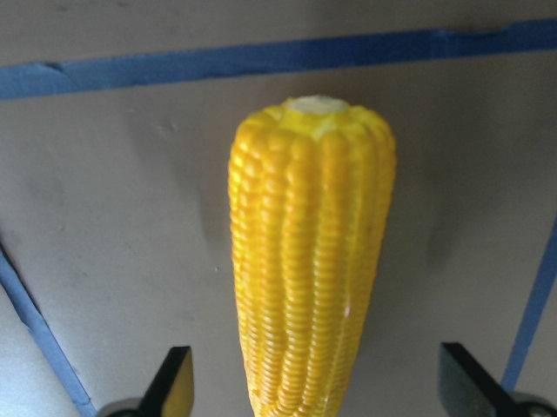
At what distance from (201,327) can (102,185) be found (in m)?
0.082

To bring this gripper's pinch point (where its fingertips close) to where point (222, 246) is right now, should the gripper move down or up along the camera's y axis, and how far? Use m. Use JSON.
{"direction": "up", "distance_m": 0.043}

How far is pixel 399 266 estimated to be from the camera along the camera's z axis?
0.562 ft

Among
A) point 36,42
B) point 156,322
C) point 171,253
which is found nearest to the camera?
point 36,42

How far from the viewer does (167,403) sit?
11.5 cm

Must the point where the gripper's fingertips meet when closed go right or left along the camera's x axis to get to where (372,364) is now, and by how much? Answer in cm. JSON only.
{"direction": "right", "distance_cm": 3.4}

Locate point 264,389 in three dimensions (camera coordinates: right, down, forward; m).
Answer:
(-0.007, 0.071, 0.156)

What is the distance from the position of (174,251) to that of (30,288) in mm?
66

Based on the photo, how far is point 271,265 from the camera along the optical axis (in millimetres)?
120

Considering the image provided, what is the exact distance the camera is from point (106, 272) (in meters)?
0.166

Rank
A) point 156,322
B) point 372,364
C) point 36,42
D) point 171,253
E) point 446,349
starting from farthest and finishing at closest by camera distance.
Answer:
point 372,364, point 156,322, point 171,253, point 446,349, point 36,42

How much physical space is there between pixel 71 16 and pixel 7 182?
2.57 inches

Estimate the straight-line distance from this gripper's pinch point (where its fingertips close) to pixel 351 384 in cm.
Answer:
7.1

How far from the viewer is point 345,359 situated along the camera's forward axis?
5.89 inches

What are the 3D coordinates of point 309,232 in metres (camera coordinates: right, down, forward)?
(0.007, 0.007, 0.112)

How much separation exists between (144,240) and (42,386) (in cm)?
11.6

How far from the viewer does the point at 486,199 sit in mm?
154

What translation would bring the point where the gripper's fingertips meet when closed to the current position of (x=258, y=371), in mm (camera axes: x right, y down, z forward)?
(-21, 3, -9)

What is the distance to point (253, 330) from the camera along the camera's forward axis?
0.139m

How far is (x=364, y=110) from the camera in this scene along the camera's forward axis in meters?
0.115

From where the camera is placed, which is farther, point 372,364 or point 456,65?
point 372,364

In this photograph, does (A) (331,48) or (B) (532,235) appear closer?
(A) (331,48)

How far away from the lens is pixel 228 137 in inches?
5.35

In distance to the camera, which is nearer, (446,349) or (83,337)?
(446,349)

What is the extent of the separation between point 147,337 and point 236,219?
102 mm

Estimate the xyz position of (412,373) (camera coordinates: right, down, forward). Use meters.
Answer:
(0.069, 0.088, 0.213)

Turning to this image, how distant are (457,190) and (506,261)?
47mm
